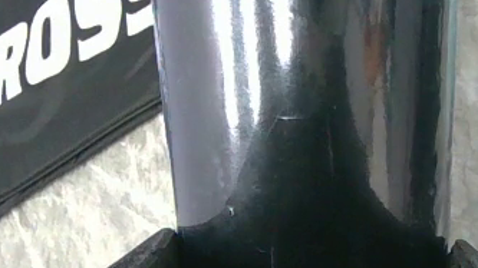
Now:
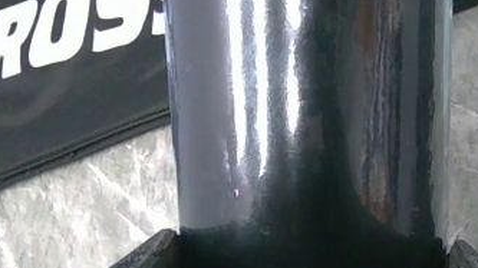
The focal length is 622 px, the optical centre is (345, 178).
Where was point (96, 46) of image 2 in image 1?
[82, 55]
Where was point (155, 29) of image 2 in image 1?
[130, 30]
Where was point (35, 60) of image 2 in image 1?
[32, 78]
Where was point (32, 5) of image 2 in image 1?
[22, 27]
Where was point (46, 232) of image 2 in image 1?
[65, 234]
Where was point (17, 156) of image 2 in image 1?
[30, 169]
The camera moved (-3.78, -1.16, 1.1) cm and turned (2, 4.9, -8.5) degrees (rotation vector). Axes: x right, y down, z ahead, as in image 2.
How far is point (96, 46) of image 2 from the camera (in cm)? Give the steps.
Match in image 1: (82, 55)
Lens distortion: small
Corrected for the turn = (82, 55) rotated by (-2, -4.9, 8.5) degrees = (40, 30)
Shift in x = 40 - 96 = -56 px
Pixels from centre = 40 - 345 = -305 px
Depth = (focal length × move right - pixels from centre × move ahead) / shift = (622 × (-3.78) - (-305) × 1.1) / (-56) = (-2351.16 - (-335.5)) / (-56) = -2015.66 / (-56) = 36.0 cm
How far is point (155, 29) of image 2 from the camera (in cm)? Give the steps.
Match in image 1: (130, 30)
Lens distortion: small
Corrected for the turn = (130, 30) rotated by (-2, -4.9, 8.5) degrees = (94, 14)
Shift in x = 94 - 155 = -61 px
Pixels from centre = 94 - 345 = -251 px
Depth = (focal length × move right - pixels from centre × move ahead) / shift = (622 × (-3.78) - (-251) × 1.1) / (-61) = (-2351.16 - (-276.1)) / (-61) = -2075.06 / (-61) = 34.0 cm
